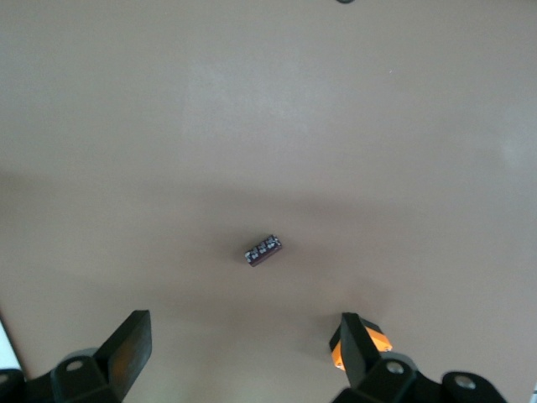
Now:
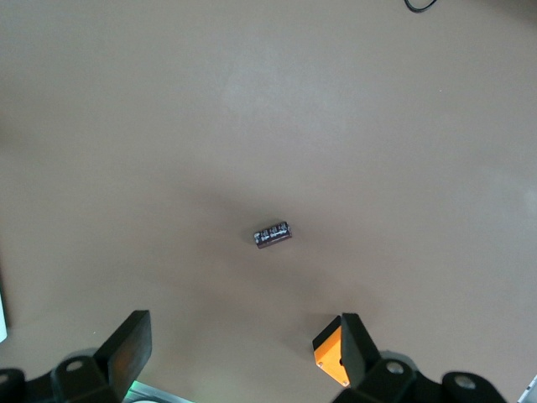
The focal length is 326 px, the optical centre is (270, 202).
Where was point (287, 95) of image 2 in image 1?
[243, 113]
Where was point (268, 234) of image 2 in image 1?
[258, 250]
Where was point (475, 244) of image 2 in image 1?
[464, 212]
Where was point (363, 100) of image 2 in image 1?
[318, 99]
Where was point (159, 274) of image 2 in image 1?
[165, 312]
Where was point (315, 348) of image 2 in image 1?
[332, 349]
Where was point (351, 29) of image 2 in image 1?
[289, 35]
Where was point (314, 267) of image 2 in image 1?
[311, 271]
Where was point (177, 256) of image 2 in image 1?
[177, 291]
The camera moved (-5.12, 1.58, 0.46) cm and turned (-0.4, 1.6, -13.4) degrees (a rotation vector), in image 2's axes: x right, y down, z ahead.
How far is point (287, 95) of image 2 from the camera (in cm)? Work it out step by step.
Match in image 1: (243, 113)
Lens distortion: small
Without the rotation = (243, 113) rotated by (0.4, -1.6, 13.4) degrees = (256, 105)
Shift in x = 256 − 287 = -31 px
Pixels from centre = 256 − 270 = -14 px
Depth = (focal length × move right − pixels from centre × move ahead) / shift = (326 × (-5.12) − (-14) × 0.46) / (-31) = (-1669.12 − (-6.44)) / (-31) = -1662.68 / (-31) = 53.6 cm
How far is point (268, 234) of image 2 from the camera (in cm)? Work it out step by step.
Match in image 1: (258, 250)
Lens distortion: small
Without the rotation = (258, 250) rotated by (0.4, -1.6, 13.4) degrees = (238, 243)
Shift in x = 238 − 268 = -30 px
Pixels from centre = 238 − 270 = -32 px
Depth = (focal length × move right − pixels from centre × move ahead) / shift = (326 × (-5.12) − (-32) × 0.46) / (-30) = (-1669.12 − (-14.72)) / (-30) = -1654.4 / (-30) = 55.1 cm
